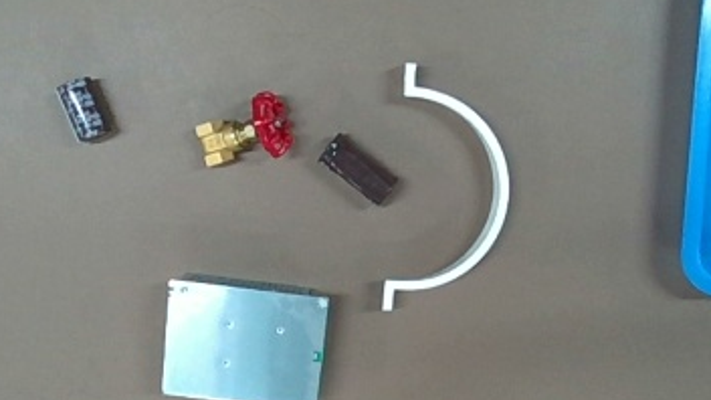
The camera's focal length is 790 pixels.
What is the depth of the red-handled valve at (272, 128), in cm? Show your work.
Actual size ≈ 5.1 cm
Edges: (263, 91), (279, 156)
Size in pixels = √((279 - 263)² + (156 - 91)²) = 67 px
Distance from the camera = focal length · actual size / size in pixels = 790 · 5.1 / 67 = 60.1 cm
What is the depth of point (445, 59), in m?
0.625
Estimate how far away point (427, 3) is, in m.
0.617
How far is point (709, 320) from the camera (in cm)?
65.6
